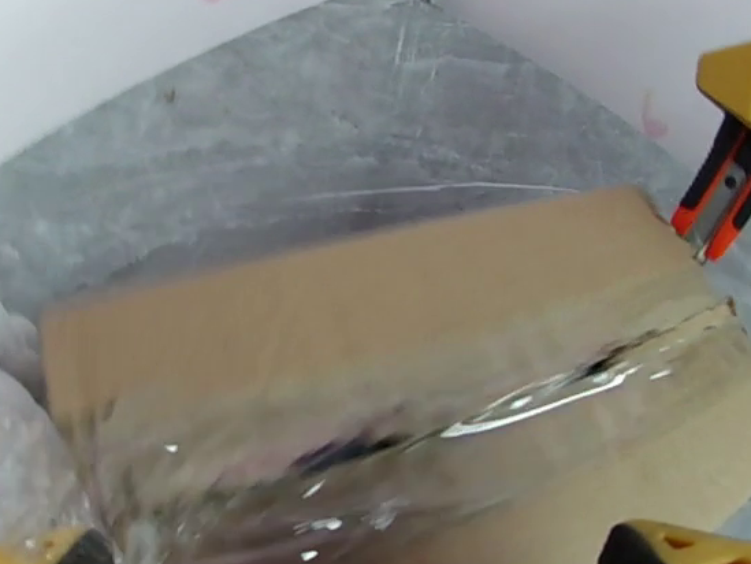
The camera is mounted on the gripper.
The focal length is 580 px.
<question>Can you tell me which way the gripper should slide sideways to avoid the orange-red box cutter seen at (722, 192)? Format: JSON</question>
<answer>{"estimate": "left"}</answer>
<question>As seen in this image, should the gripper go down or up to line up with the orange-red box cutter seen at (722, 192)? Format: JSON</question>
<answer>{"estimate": "up"}</answer>
